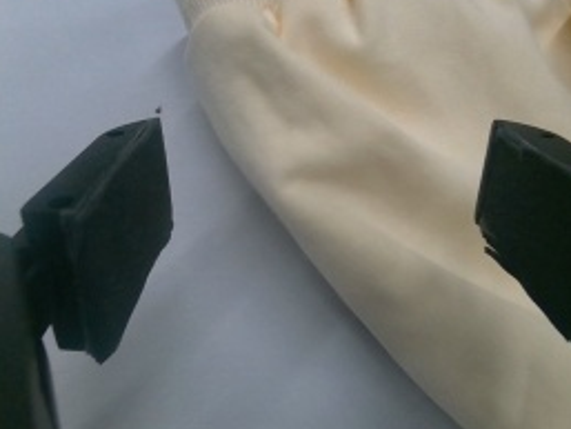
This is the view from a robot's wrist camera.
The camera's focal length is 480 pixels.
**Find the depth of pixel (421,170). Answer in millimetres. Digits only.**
114

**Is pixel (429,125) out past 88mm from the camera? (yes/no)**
yes

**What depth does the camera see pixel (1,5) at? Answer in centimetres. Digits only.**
16.5

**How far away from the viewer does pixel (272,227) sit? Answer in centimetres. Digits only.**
15.1

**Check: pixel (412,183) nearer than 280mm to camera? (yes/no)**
yes

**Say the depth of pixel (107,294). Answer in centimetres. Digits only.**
8.3

